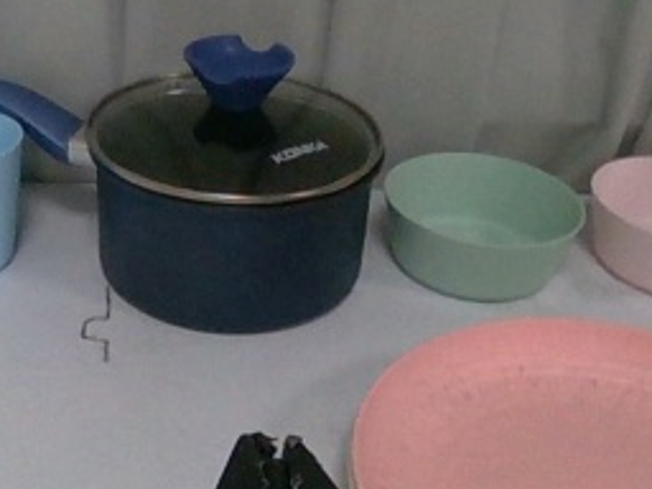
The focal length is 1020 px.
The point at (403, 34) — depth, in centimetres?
64.8 cm

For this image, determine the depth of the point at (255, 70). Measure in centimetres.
54.8 cm

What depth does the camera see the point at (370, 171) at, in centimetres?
56.1 cm

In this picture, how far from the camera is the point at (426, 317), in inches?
23.7 in

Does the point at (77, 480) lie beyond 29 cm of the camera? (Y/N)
Y

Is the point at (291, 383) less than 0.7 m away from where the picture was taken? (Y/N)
Y

